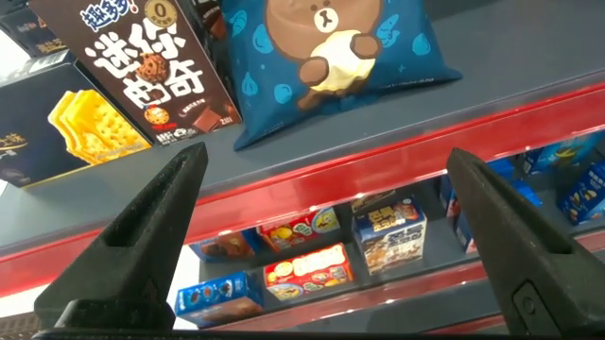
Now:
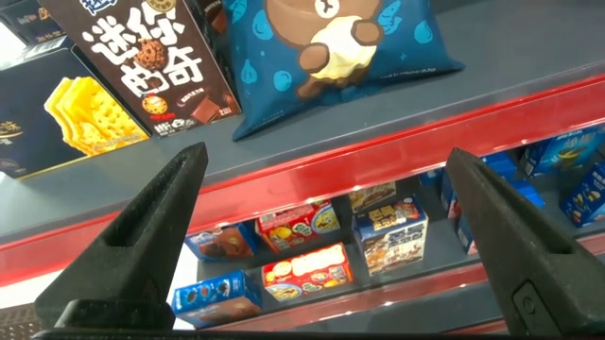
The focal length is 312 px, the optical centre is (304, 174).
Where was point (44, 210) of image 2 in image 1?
[50, 219]
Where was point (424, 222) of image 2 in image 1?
[423, 223]
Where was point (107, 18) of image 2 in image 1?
[109, 34]
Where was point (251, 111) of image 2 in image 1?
[253, 122]
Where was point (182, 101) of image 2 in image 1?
[184, 111]
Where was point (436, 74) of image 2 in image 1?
[434, 83]
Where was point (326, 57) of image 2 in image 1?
[326, 70]
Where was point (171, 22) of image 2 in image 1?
[172, 36]
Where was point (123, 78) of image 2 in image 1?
[125, 91]
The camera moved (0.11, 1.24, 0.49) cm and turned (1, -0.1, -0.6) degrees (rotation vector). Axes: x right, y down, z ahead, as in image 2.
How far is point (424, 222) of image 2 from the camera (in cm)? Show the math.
Same point in image 1: (423, 223)
Lens distortion: small
With the camera's turn undone = (423, 223) rotated by (-1, 0.1, 0.6) degrees = (423, 230)
Parallax in y = 230 - 222 = 8 px, too small to triangulate
Estimated depth ~ 46.1 cm
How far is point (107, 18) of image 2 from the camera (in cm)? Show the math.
Same point in image 1: (109, 34)
Lens distortion: small
With the camera's turn undone = (109, 34) rotated by (-1, 0.1, 0.6) degrees = (113, 39)
Parallax in y = 39 - 18 = 21 px
Pixels from centre = 39 - 174 = -135 px
Depth = (focal length * move down - pixels from centre * move ahead) / parallax = (312 * 1.24 - (-135) * 0.49) / 21 = (386.88 - (-66.15)) / 21 = 453.03 / 21 = 21.6 cm
